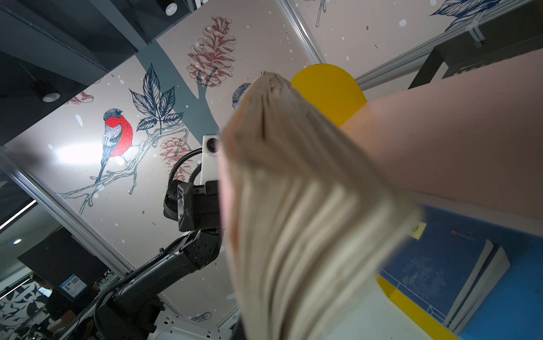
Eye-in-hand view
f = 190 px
> Which would the camera see as farther away: the point at <476, 239> or the point at <164, 282>?
point at <164, 282>
> Range to the point at <495, 21>, in centimeters? A rough figure will do. Digits only.
31
> Range to the point at <148, 306>, in centimeters? A rough figure will do. Digits only.
44
> Depth reading at the point at <132, 289>, in centimeters? A rough figure will do. Digits only.
39
> closest to cam between the point at <454, 308> and the point at <319, 97>?
point at <454, 308>
